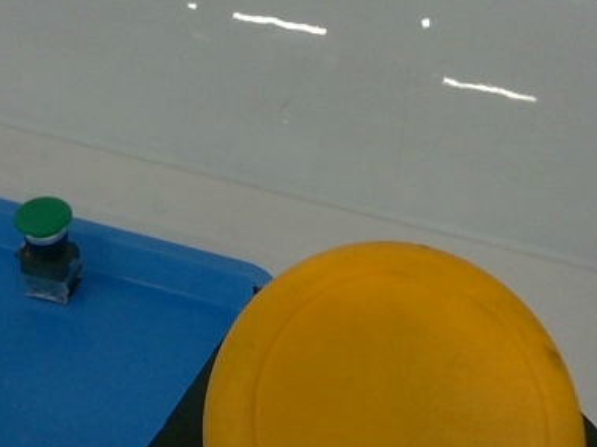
Along the camera's viewing axis, the yellow button at (396, 397) is 6.9 cm out.
From the look of it, pixel (376, 178) is 61.1 cm from the camera.
The segment joining pixel (24, 273) and the yellow button at (396, 397) has a length of 43.8 cm.
From pixel (40, 335) to pixel (209, 297) it is 12.2 cm.
From the look of it, pixel (437, 164) is 59.9 cm from the camera.
The picture puts pixel (24, 273) at a depth of 45.5 cm.
The segment joining pixel (504, 411) and pixel (437, 164) has a length of 54.6 cm.
The camera is separated from pixel (40, 335) by 45.1 cm.
